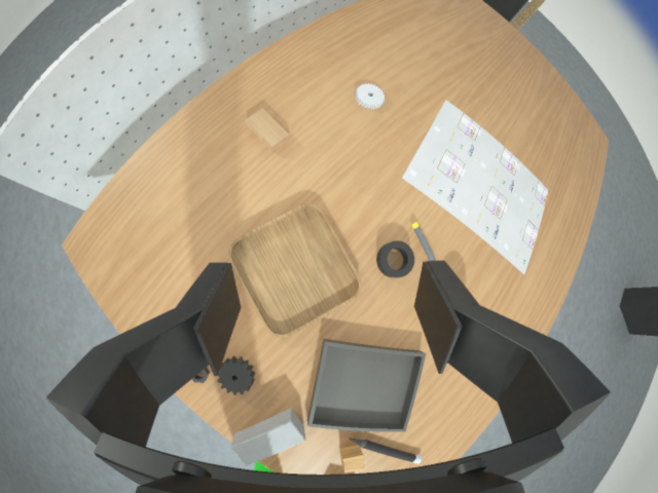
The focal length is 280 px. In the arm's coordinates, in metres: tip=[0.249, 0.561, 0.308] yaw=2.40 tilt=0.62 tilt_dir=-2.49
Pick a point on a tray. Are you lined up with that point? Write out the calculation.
Tray: pixel (294, 270)
Where the gripper would land if lowered straight down: (301, 282)
Offset right in the picture ≈ -0.009 m
Offset up in the picture ≈ 0.016 m
Picture right, in the arm's axes = (cos(yaw), sin(yaw)) = (cos(2.40), sin(2.40)) = (-0.737, 0.675)
Picture up, in the arm's axes = (-sin(yaw), cos(yaw)) = (-0.675, -0.737)
Move = offset right × picture right + offset up × picture up = -0.009 × (-0.737, 0.675) + 0.016 × (-0.675, -0.737) = (-0.004, -0.018) m
Target = tip + move = (0.249, 0.561) + (-0.004, -0.018) = (0.245, 0.543) m
Distance to move = √((-0.004)² + (-0.018)²) = 0.018 m
Lined up (within 0.02 m)? 0.018 < 0.02, so yes
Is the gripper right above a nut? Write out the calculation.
Nut: pixel (204, 378)
Where the gripper would land if lowered straight down: (301, 282)
Offset right in the picture ≈ -0.139 m
Offset up in the picture ≈ -0.137 m
Picture right, in the arm's axes = (cos(yaw), sin(yaw)) = (cos(2.40), sin(2.40)) = (-0.737, 0.675)
Picture up, in the arm's axes = (-sin(yaw), cos(yaw)) = (-0.675, -0.737)
Move = offset right × picture right + offset up × picture up = -0.139 × (-0.737, 0.675) + (-0.137) × (-0.675, -0.737) = (0.195, 0.007) m
Target = tip + move = (0.249, 0.561) + (0.195, 0.007) = (0.444, 0.568) m
Distance to move = √(0.195² + 0.007²) = 0.195 m
Lined up (within 0.02 m)? 0.195 ≥ 0.02, so no
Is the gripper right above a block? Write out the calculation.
Block: pixel (268, 437)
Where the gripper would land if lowered straight down: (301, 282)
Offset right in the picture ≈ -0.050 m
Offset up in the picture ≈ -0.211 m
Picture right, in the arm's axes = (cos(yaw), sin(yaw)) = (cos(2.40), sin(2.40)) = (-0.737, 0.675)
Picture up, in the arm's axes = (-sin(yaw), cos(yaw)) = (-0.675, -0.737)
Move = offset right × picture right + offset up × picture up = -0.050 × (-0.737, 0.675) + (-0.211) × (-0.675, -0.737) = (0.179, 0.122) m
Target = tip + move = (0.249, 0.561) + (0.179, 0.122) = (0.428, 0.683) m
Distance to move = √(0.179² + 0.122²) = 0.217 m
Lined up (within 0.02 m)? 0.217 ≥ 0.02, so no
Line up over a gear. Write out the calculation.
Gear: pixel (236, 370)
Where the gripper would land if lowered straight down: (301, 282)
Offset right in the picture ≈ -0.088 m
Offset up in the picture ≈ -0.119 m
Picture right, in the arm's axes = (cos(yaw), sin(yaw)) = (cos(2.40), sin(2.40)) = (-0.737, 0.675)
Picture up, in the arm's axes = (-sin(yaw), cos(yaw)) = (-0.675, -0.737)
Move = offset right × picture right + offset up × picture up = -0.088 × (-0.737, 0.675) + (-0.119) × (-0.675, -0.737) = (0.145, 0.028) m
Target = tip + move = (0.249, 0.561) + (0.145, 0.028) = (0.394, 0.589) m
Distance to move = √(0.145² + 0.028²) = 0.148 m
Already lined up (within 0.02 m)? 0.148 ≥ 0.02, so no
